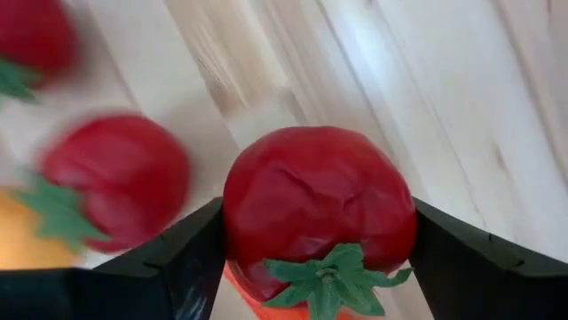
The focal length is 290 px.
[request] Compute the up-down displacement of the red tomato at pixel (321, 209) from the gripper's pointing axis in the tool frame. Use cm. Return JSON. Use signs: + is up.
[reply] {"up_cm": 1.5}
